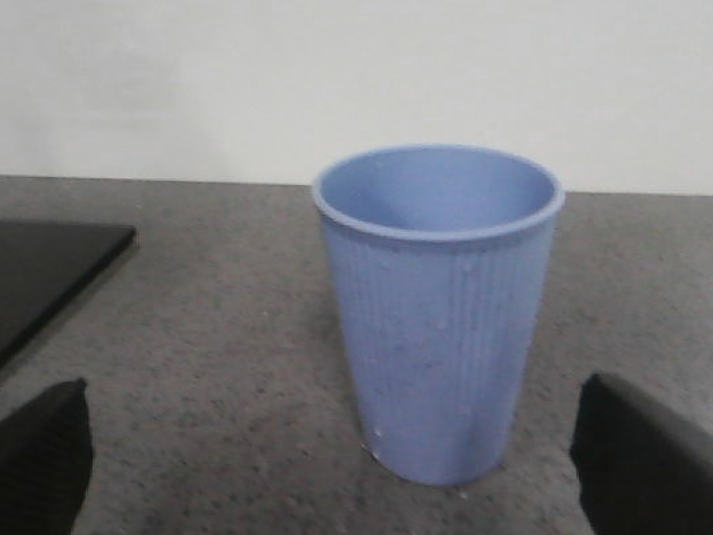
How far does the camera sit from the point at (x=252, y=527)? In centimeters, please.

Around 23.0 cm.

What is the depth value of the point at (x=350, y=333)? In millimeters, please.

Around 217 mm.

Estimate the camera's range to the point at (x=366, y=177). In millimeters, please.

Around 250 mm.

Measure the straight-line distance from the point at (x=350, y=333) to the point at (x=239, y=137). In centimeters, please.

Around 32.8 cm.

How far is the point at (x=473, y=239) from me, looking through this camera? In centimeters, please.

Around 18.4 cm.

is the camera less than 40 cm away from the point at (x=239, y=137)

Nope.

